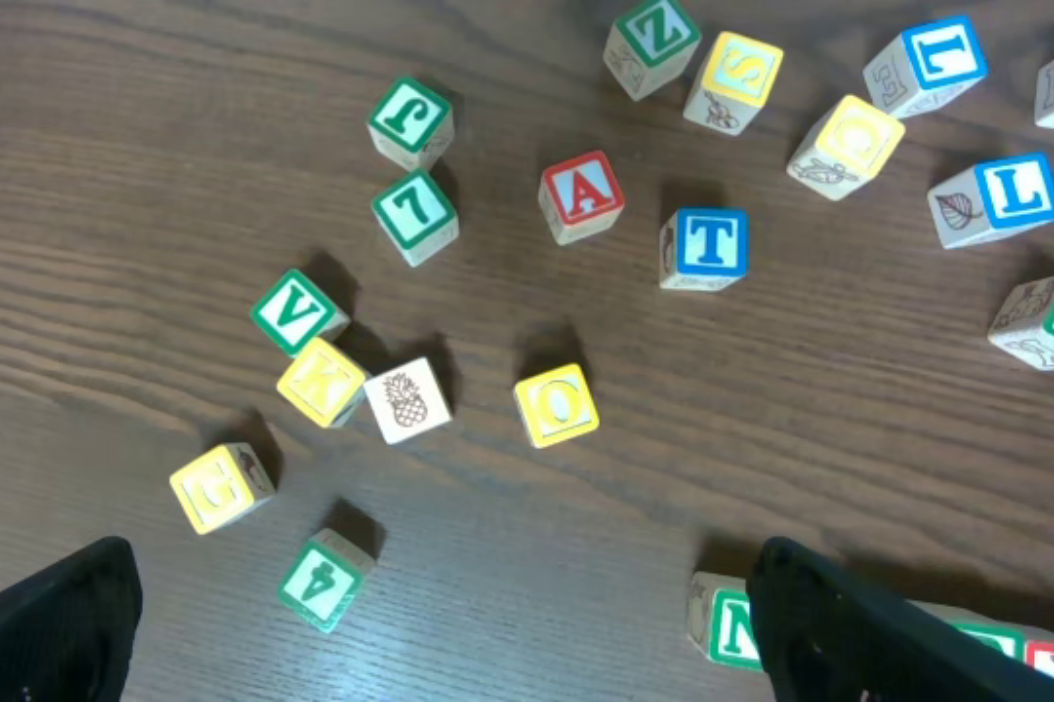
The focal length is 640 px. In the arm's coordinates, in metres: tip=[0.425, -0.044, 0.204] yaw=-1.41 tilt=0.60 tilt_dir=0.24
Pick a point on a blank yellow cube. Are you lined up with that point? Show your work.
Blank yellow cube: pixel (223, 486)
Going straight down, the gripper lands at: (457, 486)
Gap right in the picture ≈ -0.102 m
Gap up in the picture ≈ 0.000 m
Picture right, in the arm's axes = (cos(yaw), sin(yaw)) = (cos(-1.41), sin(-1.41)) = (0.160, -0.987)
Picture up, in the arm's axes = (-sin(yaw), cos(yaw)) = (0.987, 0.160)
Move = gap right * picture right + gap up * picture up = -0.102 * (0.160, -0.987) + 0.000 * (0.987, 0.160) = (-0.016, 0.101) m
Target = tip + move = (0.425, -0.044) + (-0.016, 0.101) = (0.409, 0.057) m
Length of the move = sqrt((-0.016)^2 + 0.101^2) = 0.102 m
Lined up (within 0.02 m)? 0.102 >= 0.02, so no
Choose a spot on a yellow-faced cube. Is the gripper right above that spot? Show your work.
Yellow-faced cube: pixel (553, 396)
Going straight down, the gripper lands at: (457, 486)
Gap right in the picture ≈ 0.042 m
Gap up in the picture ≈ 0.041 m
Picture right, in the arm's axes = (cos(yaw), sin(yaw)) = (cos(-1.41), sin(-1.41)) = (0.160, -0.987)
Picture up, in the arm's axes = (-sin(yaw), cos(yaw)) = (0.987, 0.160)
Move = gap right * picture right + gap up * picture up = 0.042 * (0.160, -0.987) + 0.041 * (0.987, 0.160) = (0.047, -0.035) m
Target = tip + move = (0.425, -0.044) + (0.047, -0.035) = (0.472, -0.079) m
Length of the move = sqrt(0.047^2 + (-0.035)^2) = 0.059 m
Lined up (within 0.02 m)? 0.059 >= 0.02, so no
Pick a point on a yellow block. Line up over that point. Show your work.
Yellow block: pixel (742, 59)
Going straight down, the gripper lands at: (457, 486)
Gap right in the picture ≈ 0.130 m
Gap up in the picture ≈ 0.194 m
Picture right, in the arm's axes = (cos(yaw), sin(yaw)) = (cos(-1.41), sin(-1.41)) = (0.160, -0.987)
Picture up, in the arm's axes = (-sin(yaw), cos(yaw)) = (0.987, 0.160)
Move = gap right * picture right + gap up * picture up = 0.130 * (0.160, -0.987) + 0.194 * (0.987, 0.160) = (0.212, -0.097) m
Target = tip + move = (0.425, -0.044) + (0.212, -0.097) = (0.637, -0.141) m
Length of the move = sqrt(0.212^2 + (-0.097)^2) = 0.233 m
Lined up already (within 0.02 m)? 0.233 >= 0.02, so no
